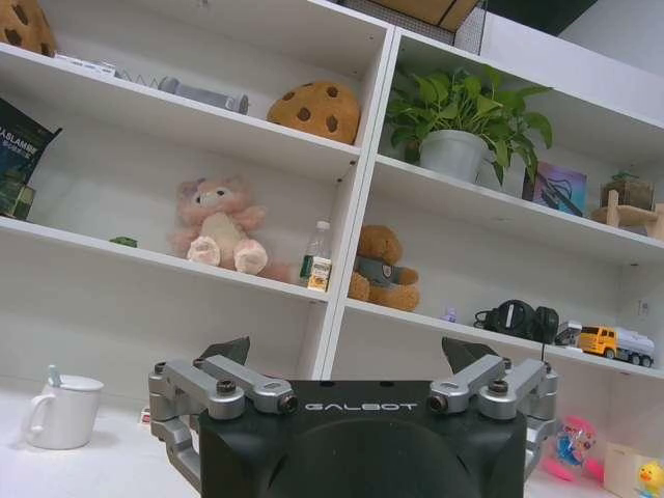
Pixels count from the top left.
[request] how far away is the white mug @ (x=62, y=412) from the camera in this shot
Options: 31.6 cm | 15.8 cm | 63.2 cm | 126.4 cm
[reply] 63.2 cm
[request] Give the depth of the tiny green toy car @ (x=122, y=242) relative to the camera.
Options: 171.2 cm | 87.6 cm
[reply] 87.6 cm
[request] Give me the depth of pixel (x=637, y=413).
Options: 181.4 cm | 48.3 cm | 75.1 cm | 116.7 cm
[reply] 116.7 cm
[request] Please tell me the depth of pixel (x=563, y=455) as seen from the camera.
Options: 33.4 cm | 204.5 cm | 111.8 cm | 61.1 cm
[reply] 111.8 cm
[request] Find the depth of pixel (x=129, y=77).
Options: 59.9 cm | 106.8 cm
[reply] 106.8 cm
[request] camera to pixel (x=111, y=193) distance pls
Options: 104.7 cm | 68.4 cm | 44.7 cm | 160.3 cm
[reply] 104.7 cm
